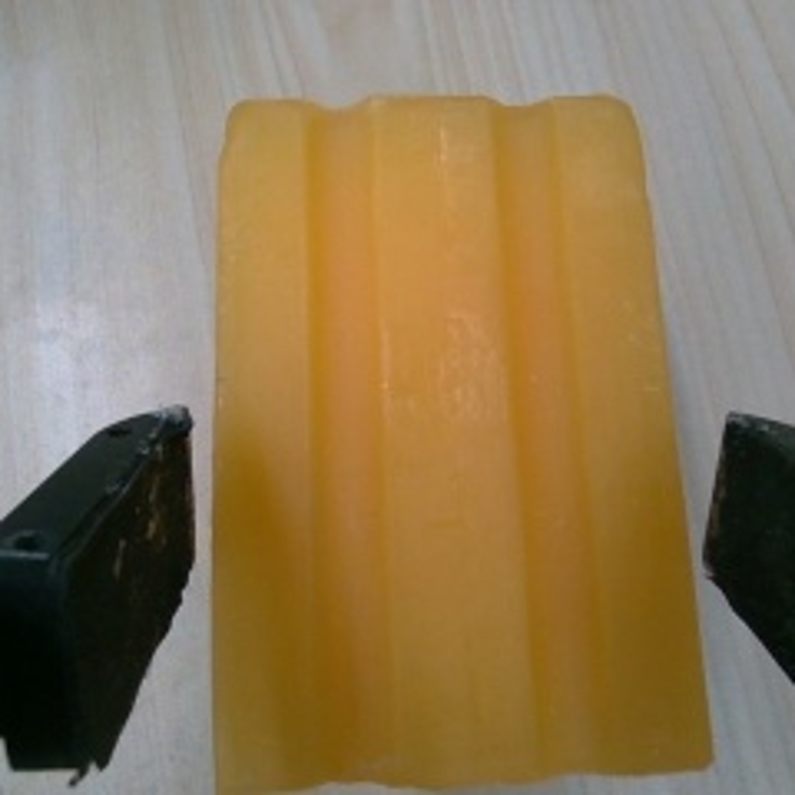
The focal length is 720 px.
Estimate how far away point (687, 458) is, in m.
0.196
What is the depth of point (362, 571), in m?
0.106
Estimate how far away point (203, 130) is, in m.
0.213
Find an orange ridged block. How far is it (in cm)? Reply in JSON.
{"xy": [455, 621], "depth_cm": 10.4}
